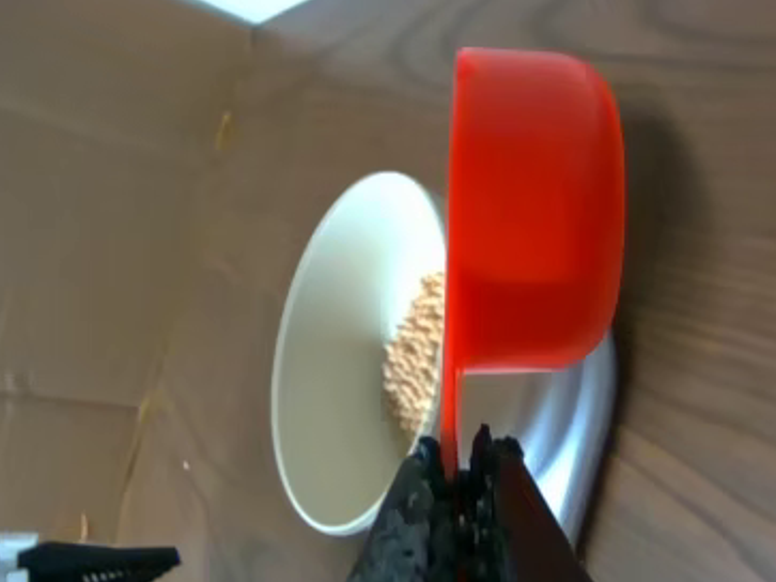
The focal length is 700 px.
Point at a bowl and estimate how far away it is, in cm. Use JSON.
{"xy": [375, 247], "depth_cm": 38.8}
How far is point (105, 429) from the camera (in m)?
1.03
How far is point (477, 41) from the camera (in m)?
0.49
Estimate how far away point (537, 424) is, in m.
0.30
